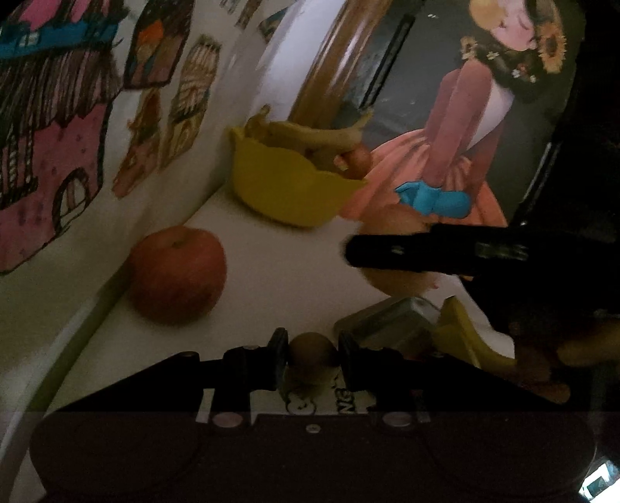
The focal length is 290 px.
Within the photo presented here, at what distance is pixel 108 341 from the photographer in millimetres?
139

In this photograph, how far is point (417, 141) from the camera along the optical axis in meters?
0.696

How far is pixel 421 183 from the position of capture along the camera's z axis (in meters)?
0.759

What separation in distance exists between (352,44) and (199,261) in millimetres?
470

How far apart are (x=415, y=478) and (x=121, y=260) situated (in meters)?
0.178

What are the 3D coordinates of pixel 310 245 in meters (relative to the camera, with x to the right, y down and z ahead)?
(-0.003, -0.031, 0.386)

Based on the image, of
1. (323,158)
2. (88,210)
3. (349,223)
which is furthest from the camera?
(349,223)

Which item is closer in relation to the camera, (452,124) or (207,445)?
(207,445)

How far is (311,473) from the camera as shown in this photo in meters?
0.044

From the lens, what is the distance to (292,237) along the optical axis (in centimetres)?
38.4

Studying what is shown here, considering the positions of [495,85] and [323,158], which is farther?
[495,85]

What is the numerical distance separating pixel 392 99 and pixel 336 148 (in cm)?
42.8

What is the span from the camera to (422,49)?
1.852ft

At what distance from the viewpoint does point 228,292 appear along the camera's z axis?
23.4 cm

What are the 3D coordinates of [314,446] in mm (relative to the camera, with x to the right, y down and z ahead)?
(0, 36, 51)

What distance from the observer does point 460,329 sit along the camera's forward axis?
10.80 inches

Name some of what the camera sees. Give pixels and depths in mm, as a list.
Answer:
- white tabletop (279, 263): 311 mm
- metal lidded box (391, 321): 301 mm
- small brown fruit (312, 348): 134 mm
- reddish apple (176, 275): 156 mm
- pink dress (457, 128): 674 mm

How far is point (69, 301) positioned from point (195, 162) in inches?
7.82
